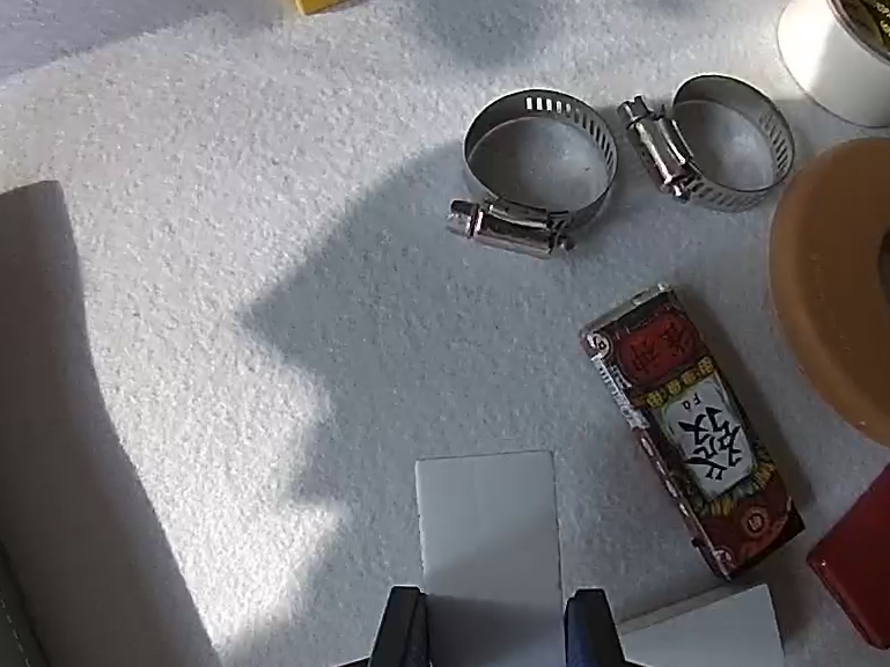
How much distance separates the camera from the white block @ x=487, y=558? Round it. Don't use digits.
twelve centimetres

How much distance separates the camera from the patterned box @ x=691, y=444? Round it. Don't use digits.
nineteen centimetres

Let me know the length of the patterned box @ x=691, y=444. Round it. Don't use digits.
eight centimetres

